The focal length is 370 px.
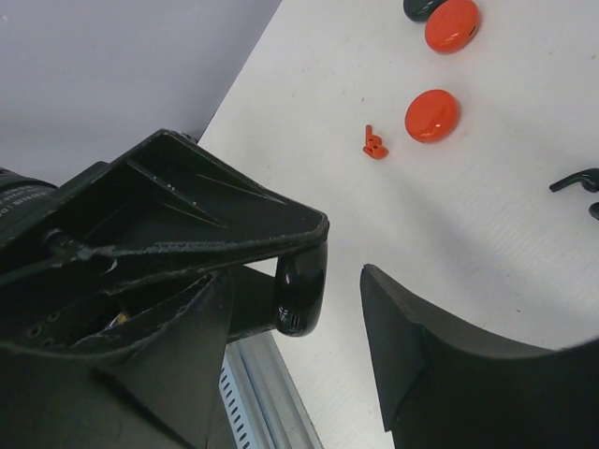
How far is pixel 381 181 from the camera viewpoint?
0.373 m

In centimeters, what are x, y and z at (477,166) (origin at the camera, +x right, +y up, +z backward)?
(15.0, 5.1, -30.7)

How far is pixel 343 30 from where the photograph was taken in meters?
0.461

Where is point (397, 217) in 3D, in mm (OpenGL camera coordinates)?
(93, 9, -352)

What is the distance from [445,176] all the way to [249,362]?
1.058ft

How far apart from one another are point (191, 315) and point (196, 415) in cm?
2.7

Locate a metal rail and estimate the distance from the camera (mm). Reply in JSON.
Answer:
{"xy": [262, 393], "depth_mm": 435}

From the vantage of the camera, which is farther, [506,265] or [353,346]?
[353,346]

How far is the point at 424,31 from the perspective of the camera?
1.225 ft

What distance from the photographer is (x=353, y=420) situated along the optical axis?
1.121ft

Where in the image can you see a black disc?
[421, 8]

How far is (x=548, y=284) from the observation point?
0.255m

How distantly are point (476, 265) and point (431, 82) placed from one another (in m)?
0.184

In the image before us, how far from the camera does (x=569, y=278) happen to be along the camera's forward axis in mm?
247

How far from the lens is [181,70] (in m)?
0.673

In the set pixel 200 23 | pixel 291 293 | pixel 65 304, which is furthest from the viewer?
pixel 200 23

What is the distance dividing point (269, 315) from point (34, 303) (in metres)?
0.096

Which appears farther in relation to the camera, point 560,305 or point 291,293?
point 560,305

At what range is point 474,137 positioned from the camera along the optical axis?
0.314 m
